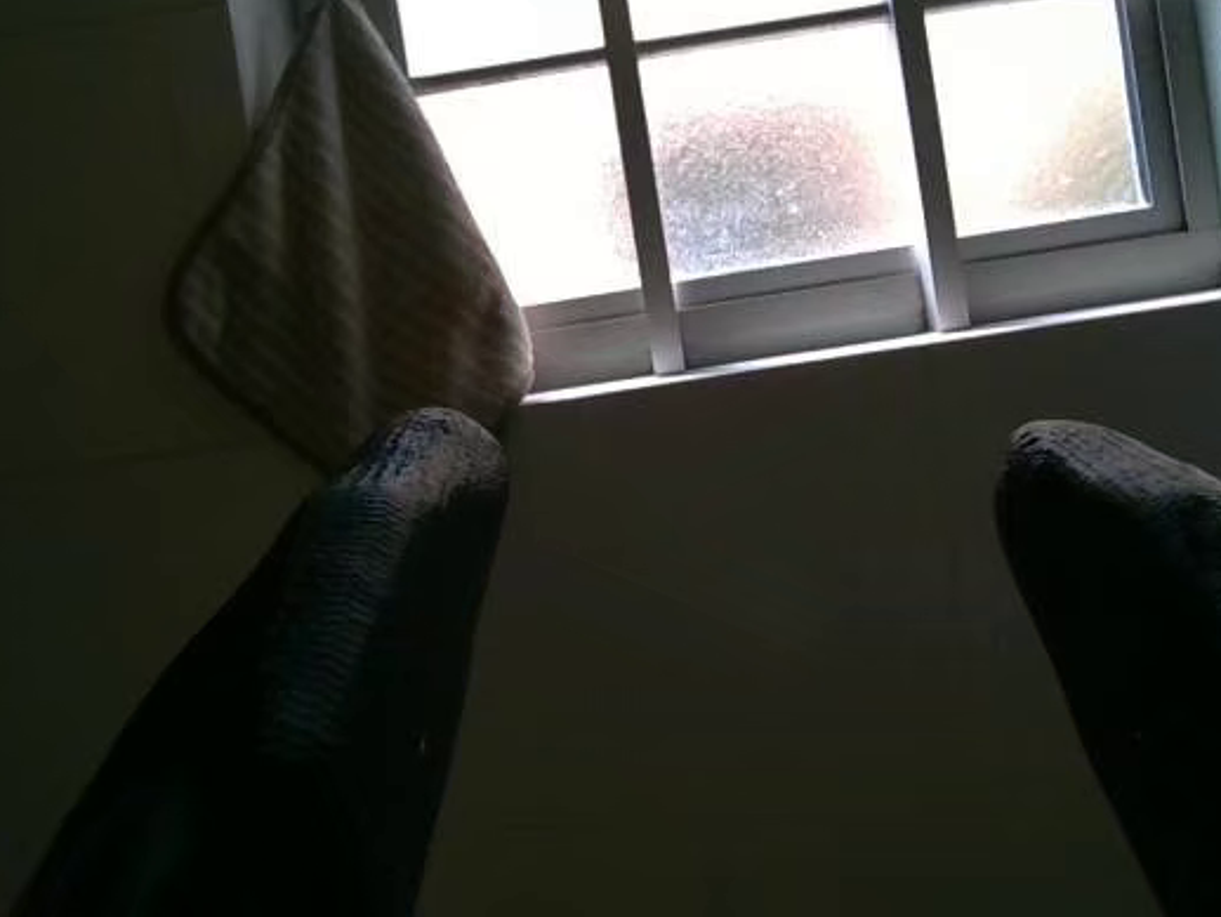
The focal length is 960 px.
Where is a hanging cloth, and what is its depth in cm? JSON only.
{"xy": [347, 291], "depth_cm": 52.4}
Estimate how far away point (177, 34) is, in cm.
51.8
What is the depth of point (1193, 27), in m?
0.59
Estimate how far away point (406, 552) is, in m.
0.07
